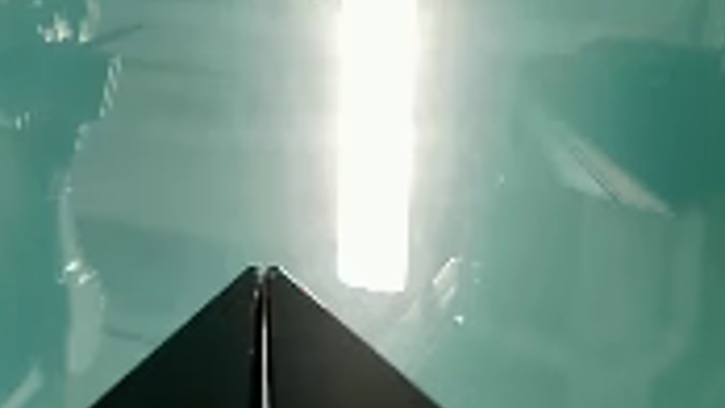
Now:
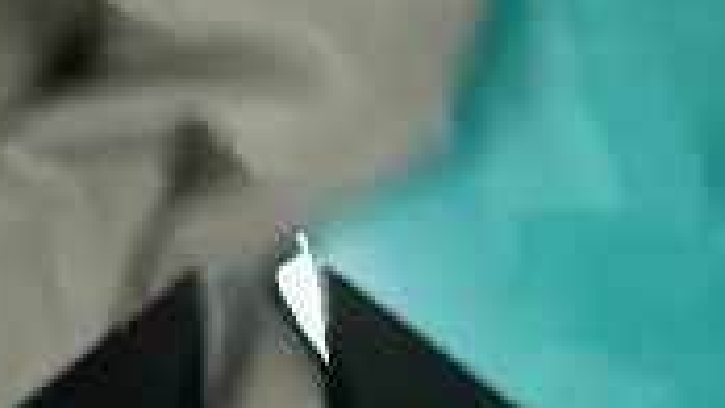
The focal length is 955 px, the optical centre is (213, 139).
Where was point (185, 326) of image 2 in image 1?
on the gripper
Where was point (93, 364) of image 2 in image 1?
on the gripper
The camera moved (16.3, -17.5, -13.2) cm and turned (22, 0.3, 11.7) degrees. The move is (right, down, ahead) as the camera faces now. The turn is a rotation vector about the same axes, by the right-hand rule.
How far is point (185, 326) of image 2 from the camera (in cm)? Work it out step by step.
Match in image 1: it moves with the camera, so can't triangulate
Depth by eye ~ 16.8 cm
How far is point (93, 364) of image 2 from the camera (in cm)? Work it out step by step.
Match in image 1: it moves with the camera, so can't triangulate
Depth by eye ~ 14.9 cm
